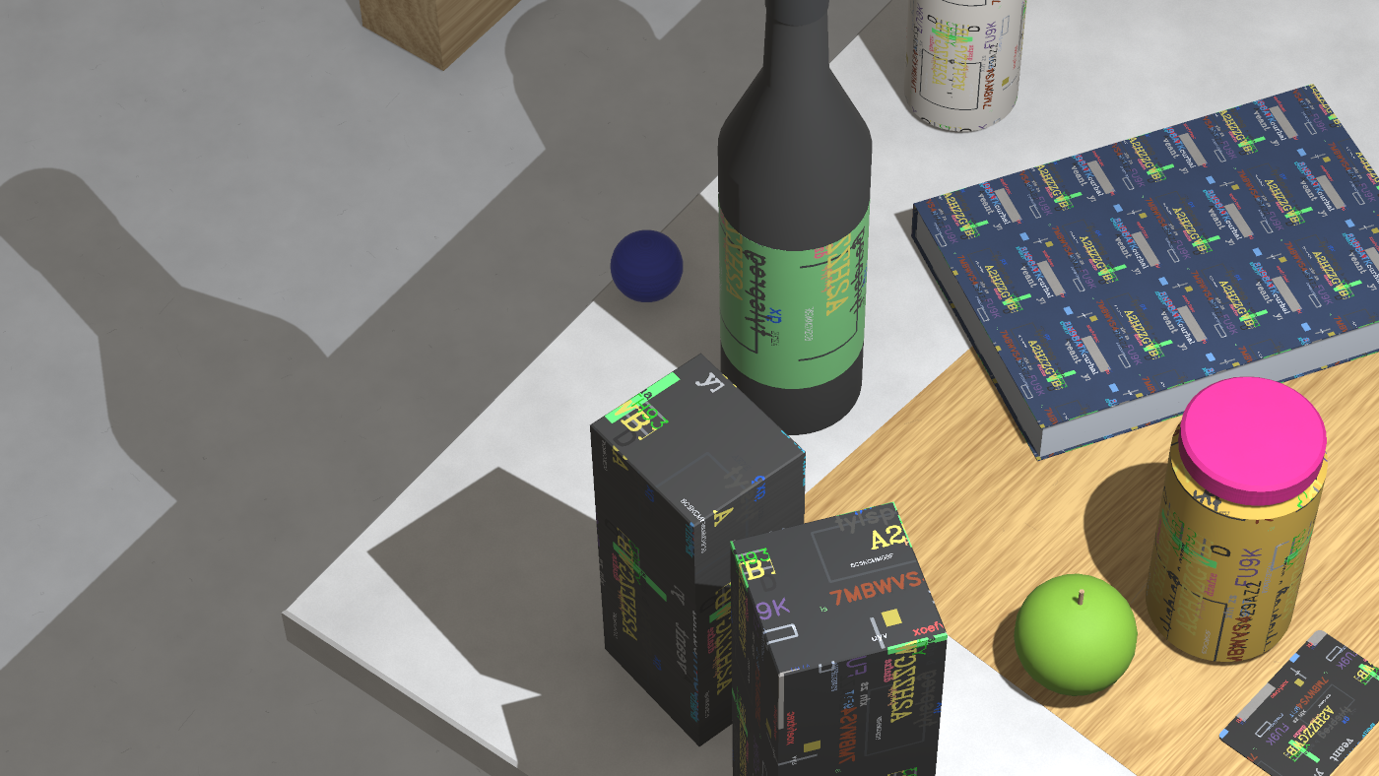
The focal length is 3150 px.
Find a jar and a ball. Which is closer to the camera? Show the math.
Jar: at (1236, 518), depth ≈ 147.7 cm
Ball: at (646, 266), depth ≈ 169.9 cm
Comparison: 147.7 < 169.9
Closer: jar
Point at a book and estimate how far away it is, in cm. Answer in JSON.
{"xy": [1163, 267], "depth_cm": 170.1}
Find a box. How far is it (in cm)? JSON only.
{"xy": [681, 528], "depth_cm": 141.8}
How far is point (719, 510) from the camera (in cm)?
141.2
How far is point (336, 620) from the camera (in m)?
1.603
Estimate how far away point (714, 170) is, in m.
2.727
